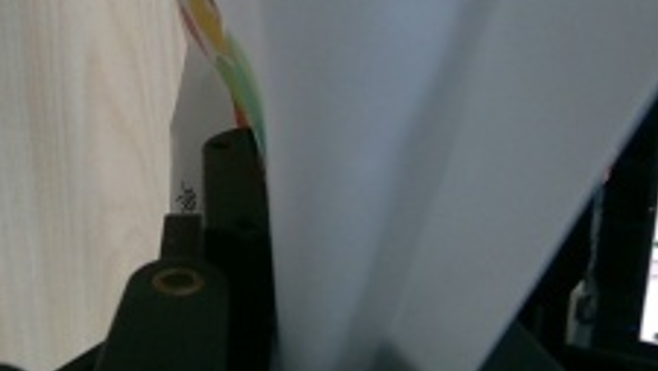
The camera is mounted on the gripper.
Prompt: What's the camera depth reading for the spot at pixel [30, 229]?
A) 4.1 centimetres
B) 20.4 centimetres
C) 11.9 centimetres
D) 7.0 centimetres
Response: B

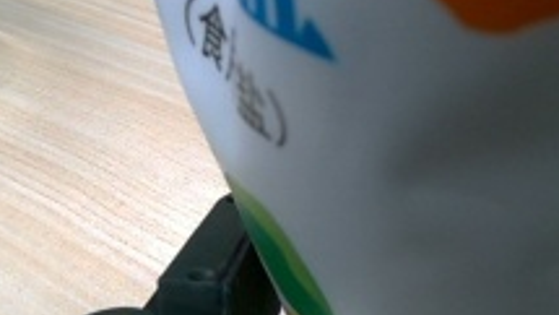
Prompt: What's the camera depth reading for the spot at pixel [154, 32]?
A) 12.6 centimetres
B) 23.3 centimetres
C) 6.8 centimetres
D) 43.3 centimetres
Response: B

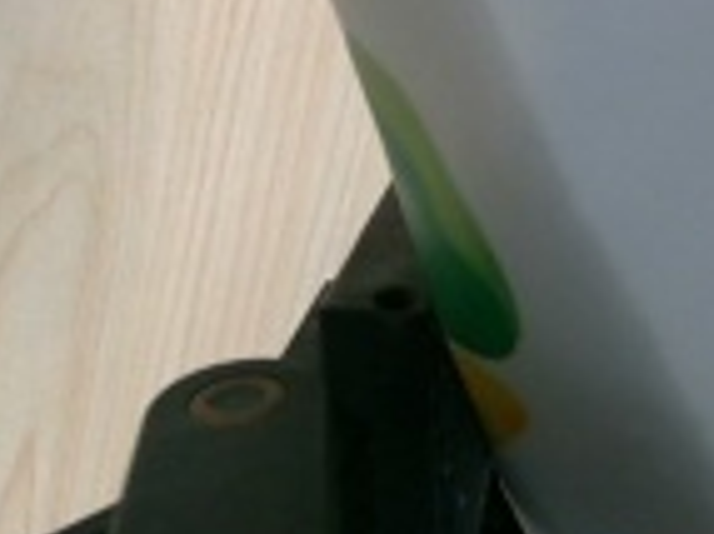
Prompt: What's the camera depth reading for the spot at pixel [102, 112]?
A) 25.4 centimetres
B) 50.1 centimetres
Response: A

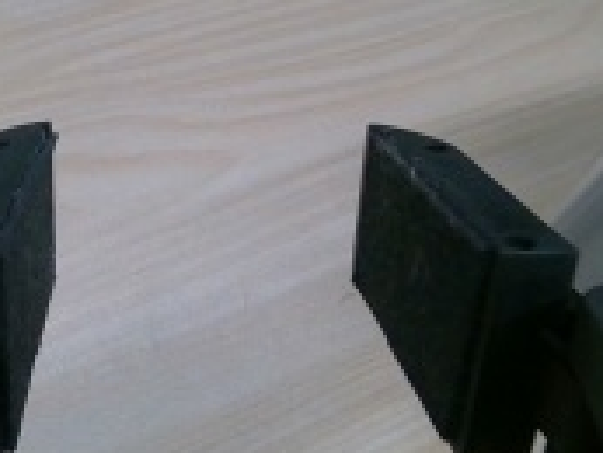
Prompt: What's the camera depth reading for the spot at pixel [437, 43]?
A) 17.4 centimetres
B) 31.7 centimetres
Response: B

